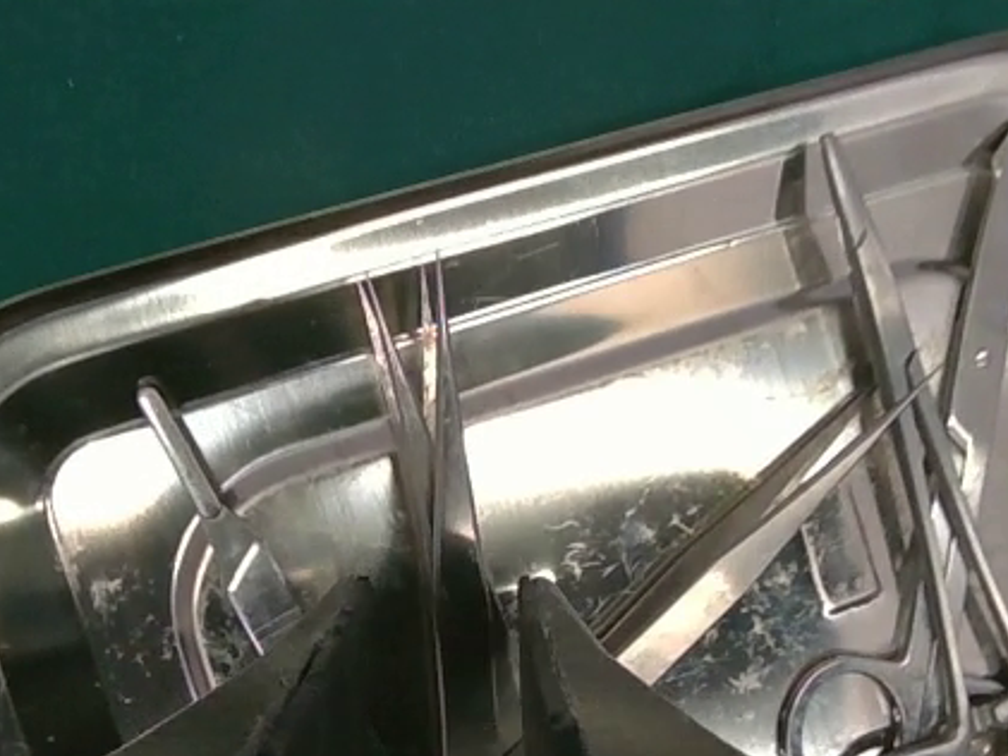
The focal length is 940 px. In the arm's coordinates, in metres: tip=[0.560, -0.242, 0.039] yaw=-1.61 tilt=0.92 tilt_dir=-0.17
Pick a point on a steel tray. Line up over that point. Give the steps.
Steel tray: at (652, 338)
Spot straight below the gripper: (442, 586)
Gap right in the picture ≈ 0.039 m
Gap up in the picture ≈ 0.044 m
Picture right, in the arm's axes = (cos(yaw), sin(yaw)) = (cos(-1.61), sin(-1.61)) = (-0.039, -0.999)
Picture up, in the arm's axes = (-sin(yaw), cos(yaw)) = (0.999, -0.039)
Move = gap right * picture right + gap up * picture up = 0.039 * (-0.039, -0.999) + 0.044 * (0.999, -0.039) = (0.042, -0.041) m
New position = tip + move = (0.560, -0.242) + (0.042, -0.041) = (0.602, -0.283) m
Length of the move = sqrt(0.042^2 + (-0.041)^2) = 0.059 m
Lined up before moving (within 0.02 m)? 0.059 >= 0.02, so no
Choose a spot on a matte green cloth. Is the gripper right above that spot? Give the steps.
Matte green cloth: at (1, 80)
Spot straight below the gripper: (442, 586)
Gap right in the picture ≈ -0.073 m
Gap up in the picture ≈ 0.083 m
Picture right, in the arm's axes = (cos(yaw), sin(yaw)) = (cos(-1.61), sin(-1.61)) = (-0.039, -0.999)
Picture up, in the arm's axes = (-sin(yaw), cos(yaw)) = (0.999, -0.039)
Move = gap right * picture right + gap up * picture up = -0.073 * (-0.039, -0.999) + 0.083 * (0.999, -0.039) = (0.086, 0.070) m
New position = tip + move = (0.560, -0.242) + (0.086, 0.070) = (0.646, -0.172) m
Length of the move = sqrt(0.086^2 + 0.070^2) = 0.111 m
Lined up (within 0.02 m)? 0.111 >= 0.02, so no
